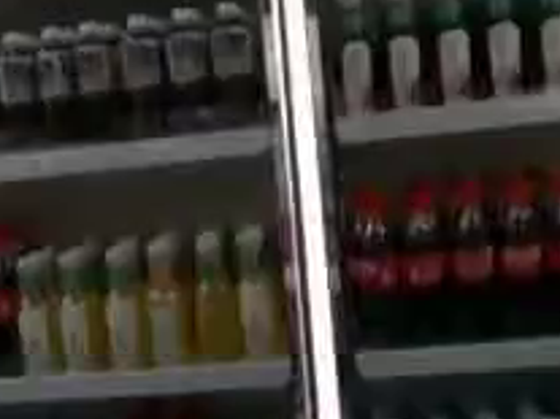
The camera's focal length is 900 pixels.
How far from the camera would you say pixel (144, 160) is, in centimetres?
Pixel (144, 160) sits about 139.2 centimetres away.
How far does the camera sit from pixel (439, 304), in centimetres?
Its depth is about 139.8 centimetres.
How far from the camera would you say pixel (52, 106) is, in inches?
The depth is 56.8 inches.
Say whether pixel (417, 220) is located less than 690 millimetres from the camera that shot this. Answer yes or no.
No.
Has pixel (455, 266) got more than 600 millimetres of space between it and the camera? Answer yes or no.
Yes.
